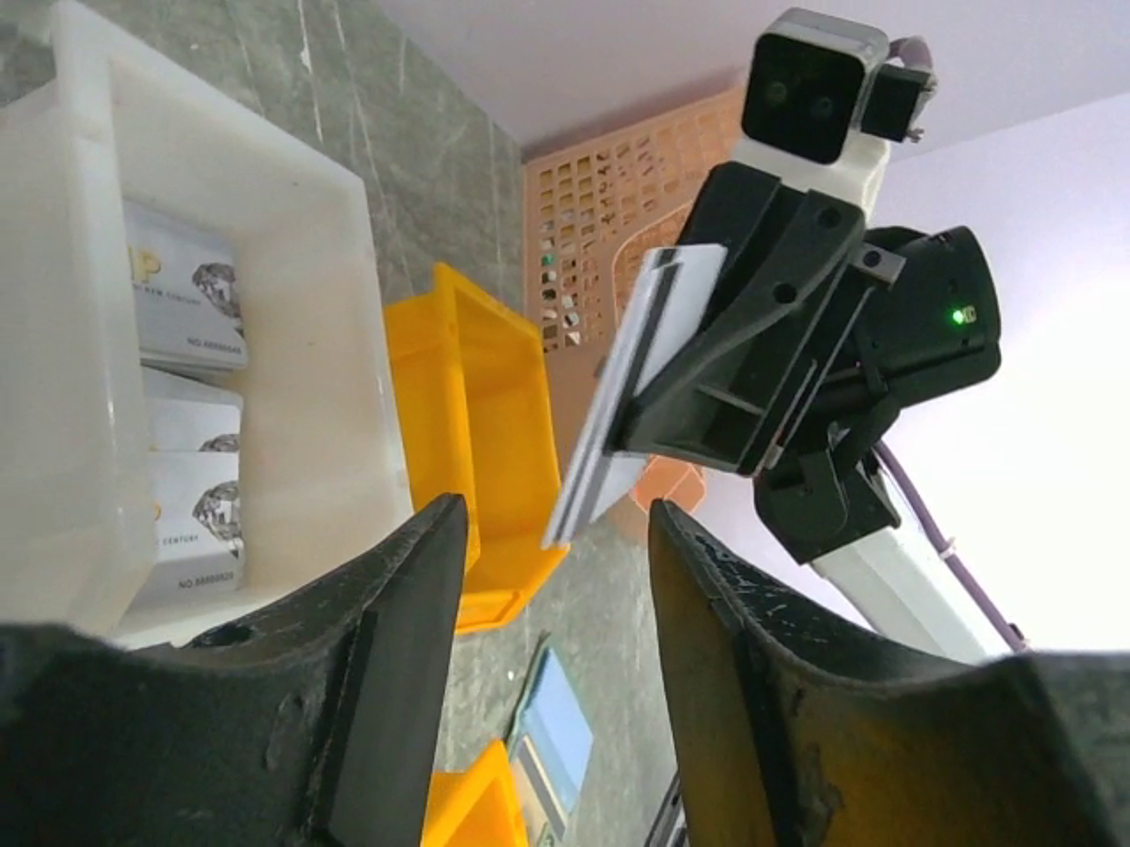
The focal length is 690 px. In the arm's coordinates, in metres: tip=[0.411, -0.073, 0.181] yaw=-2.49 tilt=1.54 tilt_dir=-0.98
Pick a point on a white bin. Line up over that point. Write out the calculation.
White bin: at (128, 124)
Going straight down, the gripper lands at: (140, 607)
Gap right in the image ≈ -0.076 m
Gap up in the image ≈ 0.115 m
Image right, in the arm's axes = (cos(yaw), sin(yaw)) = (cos(-2.49), sin(-2.49)) = (-0.795, -0.606)
Image up, in the arm's axes = (-sin(yaw), cos(yaw)) = (0.606, -0.795)
Move = gap right × image right + gap up × image up = -0.076 × (-0.795, -0.606) + 0.115 × (0.606, -0.795) = (0.130, -0.045) m
Goal = tip + move = (0.411, -0.073) + (0.130, -0.045) = (0.541, -0.118) m
Distance to move = √(0.130² + (-0.045)²) = 0.138 m
Lined up to begin with (within 0.02 m)? 0.138 ≥ 0.02, so no
